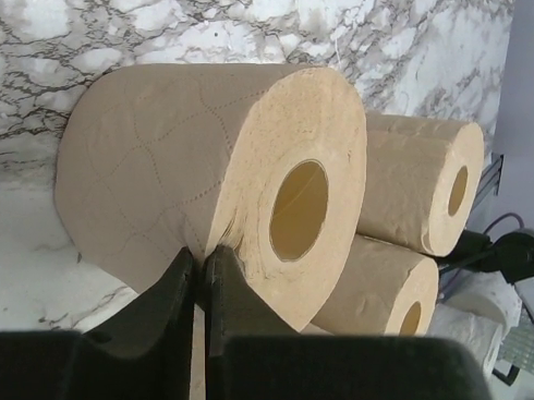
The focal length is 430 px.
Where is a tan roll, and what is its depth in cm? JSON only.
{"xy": [423, 160], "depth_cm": 29.5}
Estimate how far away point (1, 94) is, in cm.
17.7
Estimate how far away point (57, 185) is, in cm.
20.0
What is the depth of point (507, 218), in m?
0.899
